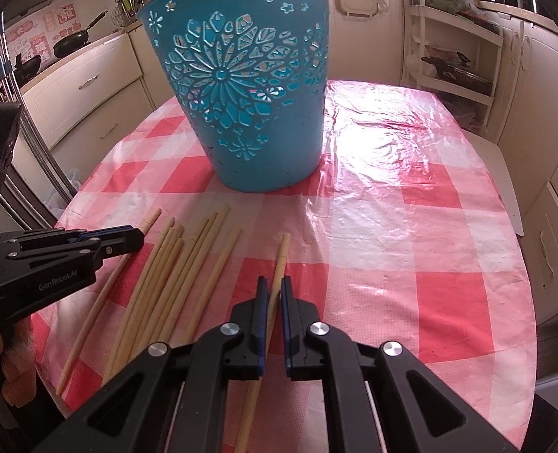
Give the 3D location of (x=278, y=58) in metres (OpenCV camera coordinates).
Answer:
(0.000, -0.089, 0.100)

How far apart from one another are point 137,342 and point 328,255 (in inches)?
5.35

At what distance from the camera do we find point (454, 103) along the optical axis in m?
0.67

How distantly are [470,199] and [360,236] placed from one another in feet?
0.37

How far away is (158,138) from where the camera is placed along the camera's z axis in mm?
282

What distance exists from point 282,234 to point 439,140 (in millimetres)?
207

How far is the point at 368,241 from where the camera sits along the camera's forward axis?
0.14 meters

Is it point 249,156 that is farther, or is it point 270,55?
point 249,156

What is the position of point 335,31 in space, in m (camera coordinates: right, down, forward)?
(0.248, -0.839, 0.713)

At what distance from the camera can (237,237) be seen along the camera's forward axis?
0.16m

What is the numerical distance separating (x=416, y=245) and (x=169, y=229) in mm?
184

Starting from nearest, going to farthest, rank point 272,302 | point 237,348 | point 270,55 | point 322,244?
point 237,348 → point 270,55 → point 272,302 → point 322,244

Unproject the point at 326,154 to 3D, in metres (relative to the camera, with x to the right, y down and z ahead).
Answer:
(0.044, -0.065, 0.202)

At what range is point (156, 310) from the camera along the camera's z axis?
128mm

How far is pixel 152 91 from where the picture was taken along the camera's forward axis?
1.15m

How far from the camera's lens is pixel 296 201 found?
173 mm

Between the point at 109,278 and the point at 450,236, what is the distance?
26.0 centimetres

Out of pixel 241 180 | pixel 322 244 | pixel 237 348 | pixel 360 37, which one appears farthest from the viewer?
pixel 360 37

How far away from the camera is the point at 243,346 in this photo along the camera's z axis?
0.240 feet

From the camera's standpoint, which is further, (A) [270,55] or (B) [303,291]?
(B) [303,291]

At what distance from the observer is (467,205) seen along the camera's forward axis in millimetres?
144

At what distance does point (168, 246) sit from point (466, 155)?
0.977 ft

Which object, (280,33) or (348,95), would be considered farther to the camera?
(348,95)
